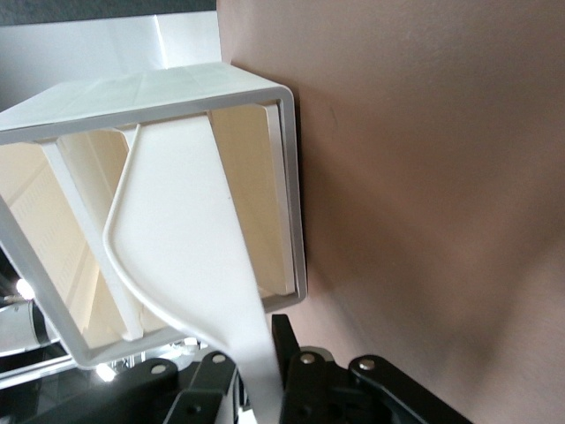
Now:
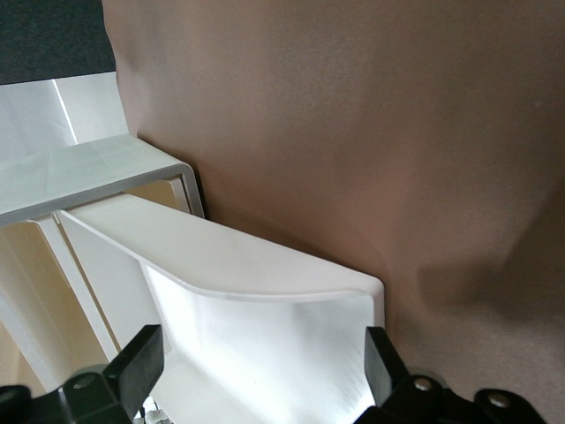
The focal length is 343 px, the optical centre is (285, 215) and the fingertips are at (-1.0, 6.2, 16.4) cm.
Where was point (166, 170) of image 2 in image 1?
[262, 92]
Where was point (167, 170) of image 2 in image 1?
[264, 92]
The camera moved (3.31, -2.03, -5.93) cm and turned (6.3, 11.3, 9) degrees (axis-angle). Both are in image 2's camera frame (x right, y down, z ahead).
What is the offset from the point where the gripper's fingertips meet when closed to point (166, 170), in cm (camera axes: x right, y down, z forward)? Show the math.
Match in image 1: (262, 92)
Lens distortion: small
With the camera's turn undone = (262, 92) rotated by (-6.3, -11.3, -9) degrees = (178, 140)
Parallax in y = 140 - 170 = -30 px
Pixels from centre = 140 - 215 = -75 px
Depth = (focal length * move down - pixels from centre * move ahead) / parallax = (343 * (-2.03) - (-75) * (-5.93)) / (-30) = (-696.29 - 444.75) / (-30) = -1141.04 / (-30) = 38.0 cm
Right of the camera = (x - centre x) * depth / focal length = (166 - 285) * 38.0 / 343 = -13.2 cm
Down from the camera = (y - centre y) * depth / focal length = (170 - 215) * 38.0 / 343 = -5.0 cm
From the fingertips = (right, down, depth) - fingertips = (-13.2, -5.0, 38.0) - (-1.0, 6.2, 16.4) = (-12.2, -11.2, 21.6) cm
Would closing now pinch that exact spot? no
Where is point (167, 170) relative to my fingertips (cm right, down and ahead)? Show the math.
Match in image 1: (264, 92)
Lens distortion: small
With the camera's turn undone = (264, 92) rotated by (-6.3, -11.3, -9) degrees = (180, 139)
Parallax in y = 139 - 170 = -31 px
Pixels from centre = 139 - 215 = -76 px
Depth = (focal length * move down - pixels from centre * move ahead) / parallax = (343 * (-2.03) - (-76) * (-5.93)) / (-31) = (-696.29 - 450.68) / (-31) = -1146.97 / (-31) = 37.0 cm
Right of the camera = (x - centre x) * depth / focal length = (167 - 285) * 37.0 / 343 = -12.7 cm
Down from the camera = (y - centre y) * depth / focal length = (170 - 215) * 37.0 / 343 = -4.9 cm
From the fingertips = (right, down, depth) - fingertips = (-12.7, -4.9, 37.0) - (-1.0, 6.2, 16.4) = (-11.7, -11.1, 20.6) cm
Would closing now pinch that exact spot? no
